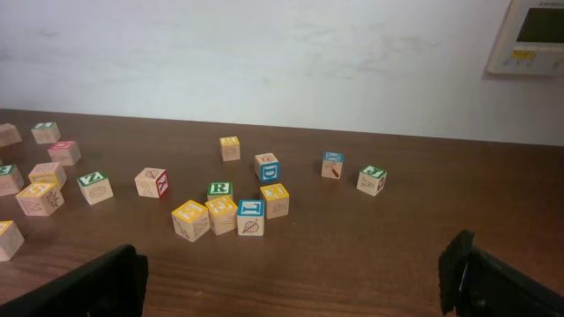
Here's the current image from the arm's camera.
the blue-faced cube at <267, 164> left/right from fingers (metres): left: 0.021
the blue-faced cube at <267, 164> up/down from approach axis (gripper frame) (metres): down: 0.119
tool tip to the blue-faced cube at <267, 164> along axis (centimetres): 32.2
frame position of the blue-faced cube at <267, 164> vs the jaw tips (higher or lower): higher
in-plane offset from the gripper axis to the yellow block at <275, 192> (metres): left: 0.007, down: 0.123
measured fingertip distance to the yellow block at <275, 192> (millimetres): 275
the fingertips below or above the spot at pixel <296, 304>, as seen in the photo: above
